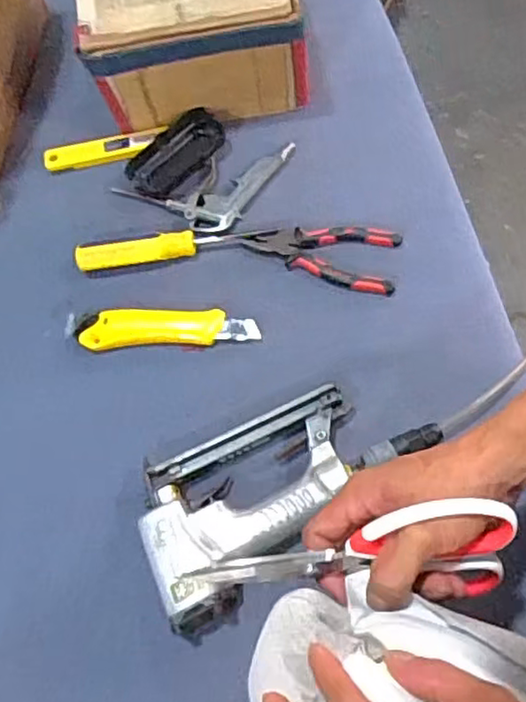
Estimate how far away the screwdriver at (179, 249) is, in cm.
62.4
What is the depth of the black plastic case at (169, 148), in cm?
66.9
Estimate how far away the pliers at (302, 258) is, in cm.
62.7
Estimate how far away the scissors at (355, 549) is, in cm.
36.2
